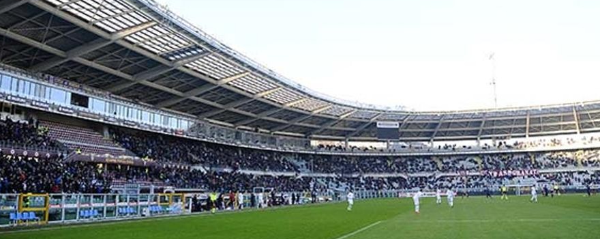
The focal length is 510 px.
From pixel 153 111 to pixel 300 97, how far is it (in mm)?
17883

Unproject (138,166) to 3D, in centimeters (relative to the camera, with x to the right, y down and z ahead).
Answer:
(-1512, 437, 4814)

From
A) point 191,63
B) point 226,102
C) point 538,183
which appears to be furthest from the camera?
point 538,183

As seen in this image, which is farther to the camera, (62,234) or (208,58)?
(208,58)

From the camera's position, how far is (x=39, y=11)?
32.5m

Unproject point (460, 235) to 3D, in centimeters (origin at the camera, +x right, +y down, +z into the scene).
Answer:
(464, 334, 1482)

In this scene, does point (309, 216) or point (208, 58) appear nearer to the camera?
point (309, 216)

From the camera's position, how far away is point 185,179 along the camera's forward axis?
51.2 meters

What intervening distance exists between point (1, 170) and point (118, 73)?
56.6ft

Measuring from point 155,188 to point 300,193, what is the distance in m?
17.8

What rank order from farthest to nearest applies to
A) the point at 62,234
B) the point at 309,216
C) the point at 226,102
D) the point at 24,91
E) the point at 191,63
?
the point at 226,102 → the point at 191,63 → the point at 24,91 → the point at 309,216 → the point at 62,234

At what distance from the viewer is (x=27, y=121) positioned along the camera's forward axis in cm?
4134

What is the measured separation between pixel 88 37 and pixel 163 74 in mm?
11066

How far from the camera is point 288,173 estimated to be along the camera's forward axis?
7490cm

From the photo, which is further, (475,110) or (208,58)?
(475,110)

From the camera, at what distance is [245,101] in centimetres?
6007

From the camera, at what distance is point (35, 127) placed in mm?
40089

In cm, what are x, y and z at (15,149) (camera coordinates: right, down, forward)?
(-1955, 208, 3529)

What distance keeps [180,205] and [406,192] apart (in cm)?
4684

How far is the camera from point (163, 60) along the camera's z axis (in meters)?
43.7

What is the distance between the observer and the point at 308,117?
241 ft

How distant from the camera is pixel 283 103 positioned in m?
65.1

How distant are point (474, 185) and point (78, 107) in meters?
58.2
